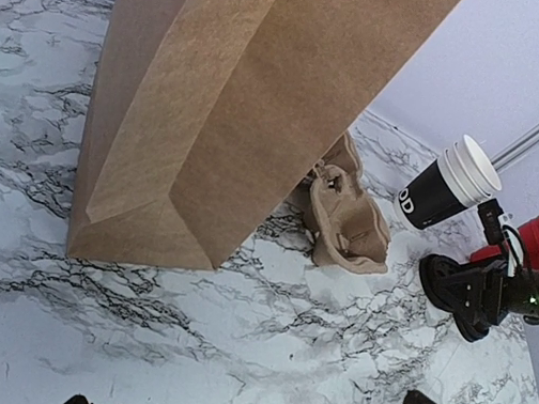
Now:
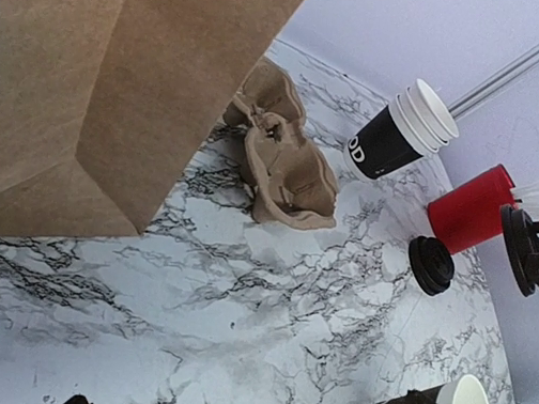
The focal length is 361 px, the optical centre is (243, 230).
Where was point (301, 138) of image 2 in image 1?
[358, 189]
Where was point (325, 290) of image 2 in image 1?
[374, 331]
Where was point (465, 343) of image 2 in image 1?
[501, 390]
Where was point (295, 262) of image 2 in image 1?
[348, 303]
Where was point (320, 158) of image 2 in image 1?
[374, 209]
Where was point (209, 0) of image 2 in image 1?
[308, 78]
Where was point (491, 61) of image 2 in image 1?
[533, 113]
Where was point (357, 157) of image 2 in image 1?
[407, 208]
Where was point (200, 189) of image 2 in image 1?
[267, 232]
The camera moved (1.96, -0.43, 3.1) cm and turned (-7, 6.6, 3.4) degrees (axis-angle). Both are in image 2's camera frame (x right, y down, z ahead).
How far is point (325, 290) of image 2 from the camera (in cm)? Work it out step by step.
In image 1: (374, 331)
Lens distortion: too large to triangulate
Depth ~ 34.4 cm
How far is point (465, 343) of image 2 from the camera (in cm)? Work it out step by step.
In image 1: (501, 390)
Lens distortion: too large to triangulate
Depth ~ 48.6 cm
